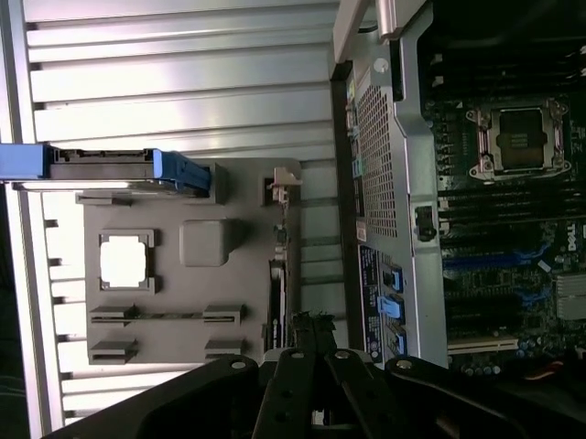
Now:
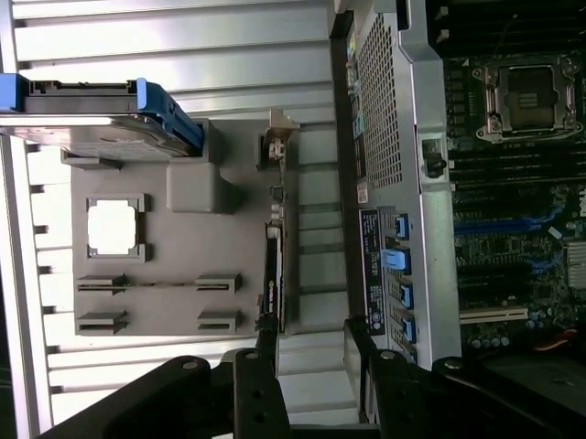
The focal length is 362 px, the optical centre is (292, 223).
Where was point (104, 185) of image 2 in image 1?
[116, 220]
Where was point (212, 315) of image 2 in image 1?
[219, 345]
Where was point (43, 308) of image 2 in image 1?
[57, 337]
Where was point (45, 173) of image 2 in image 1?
[59, 209]
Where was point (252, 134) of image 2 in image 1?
[256, 175]
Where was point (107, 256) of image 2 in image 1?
[118, 288]
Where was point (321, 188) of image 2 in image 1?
[322, 222]
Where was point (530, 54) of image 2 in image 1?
[520, 97]
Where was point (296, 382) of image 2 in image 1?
hidden
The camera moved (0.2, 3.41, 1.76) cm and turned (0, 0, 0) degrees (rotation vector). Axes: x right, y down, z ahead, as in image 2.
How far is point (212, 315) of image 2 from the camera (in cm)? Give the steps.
In image 1: (219, 345)
Lens distortion: small
Without the rotation = (219, 345) rotated by (0, 0, 0) degrees = (219, 345)
Shift in y = 345 − 315 = 30 px
Pixels from centre = 345 − 223 = 122 px
Depth = (focal length × move down − pixels from centre × move ahead) / shift = (362 × 3.41 − 122 × 1.76) / 30 = (1234.42 − 214.72) / 30 = 1019.7 / 30 = 34.0 cm
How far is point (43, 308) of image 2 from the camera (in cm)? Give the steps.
In image 1: (57, 337)
Lens distortion: small
Without the rotation = (57, 337) rotated by (0, 0, 0) degrees = (57, 337)
Shift in y = 337 − 308 = 29 px
Pixels from centre = 337 − 223 = 114 px
Depth = (focal length × move down − pixels from centre × move ahead) / shift = (362 × 3.41 − 114 × 1.76) / 29 = (1234.42 − 200.64) / 29 = 1033.78 / 29 = 35.6 cm
